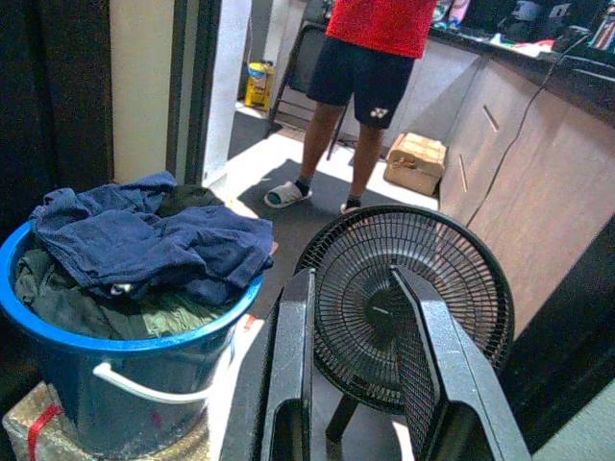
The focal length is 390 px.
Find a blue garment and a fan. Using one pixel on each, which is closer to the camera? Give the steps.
Blue garment: pixel (106, 234), depth ≈ 50.1 cm
Fan: pixel (353, 254), depth ≈ 60.1 cm
Compare the depths: 50.1 < 60.1
Answer: blue garment
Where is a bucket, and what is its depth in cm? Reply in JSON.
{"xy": [131, 396], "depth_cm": 42.8}
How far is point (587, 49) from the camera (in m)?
0.886
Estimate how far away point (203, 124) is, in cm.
132.4
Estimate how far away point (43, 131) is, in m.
0.522
